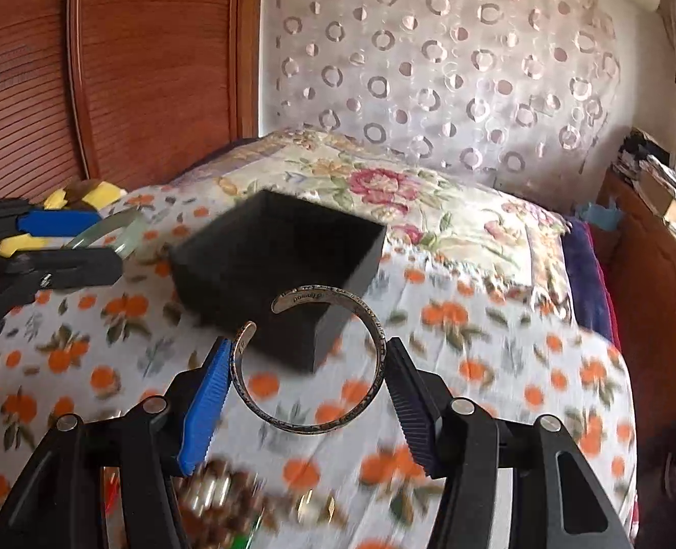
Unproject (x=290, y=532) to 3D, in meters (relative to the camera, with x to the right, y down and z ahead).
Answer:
(-0.021, 0.141, 0.127)

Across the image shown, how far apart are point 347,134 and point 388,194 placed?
3.948 ft

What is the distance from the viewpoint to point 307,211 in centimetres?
28.0

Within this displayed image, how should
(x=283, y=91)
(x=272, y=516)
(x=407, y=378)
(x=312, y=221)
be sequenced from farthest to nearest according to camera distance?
(x=283, y=91) > (x=312, y=221) > (x=272, y=516) > (x=407, y=378)

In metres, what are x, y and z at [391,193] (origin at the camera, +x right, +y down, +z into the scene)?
(0.186, -0.276, 1.053)

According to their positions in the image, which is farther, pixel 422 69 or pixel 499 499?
pixel 422 69

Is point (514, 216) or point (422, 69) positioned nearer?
point (514, 216)

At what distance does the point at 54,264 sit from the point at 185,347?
0.139 meters

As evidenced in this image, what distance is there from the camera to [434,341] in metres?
0.241

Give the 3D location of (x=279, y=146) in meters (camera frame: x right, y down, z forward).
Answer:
(-0.237, -0.532, 1.214)

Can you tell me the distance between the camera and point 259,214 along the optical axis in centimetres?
29.4

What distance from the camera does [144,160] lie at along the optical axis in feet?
2.820

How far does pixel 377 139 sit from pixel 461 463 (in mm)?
2149

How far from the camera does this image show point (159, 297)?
0.245 metres

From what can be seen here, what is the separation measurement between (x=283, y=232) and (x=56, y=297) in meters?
0.251

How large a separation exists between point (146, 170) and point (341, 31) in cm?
156.2

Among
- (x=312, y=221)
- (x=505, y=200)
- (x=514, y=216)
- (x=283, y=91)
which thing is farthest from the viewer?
(x=283, y=91)

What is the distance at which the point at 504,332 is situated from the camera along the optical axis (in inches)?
9.90

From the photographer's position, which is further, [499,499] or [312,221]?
[312,221]

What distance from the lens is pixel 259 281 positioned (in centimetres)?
26.8

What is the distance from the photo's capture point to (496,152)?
1.711 m

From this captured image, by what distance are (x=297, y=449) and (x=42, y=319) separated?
0.265m

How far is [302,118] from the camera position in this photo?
2.066m
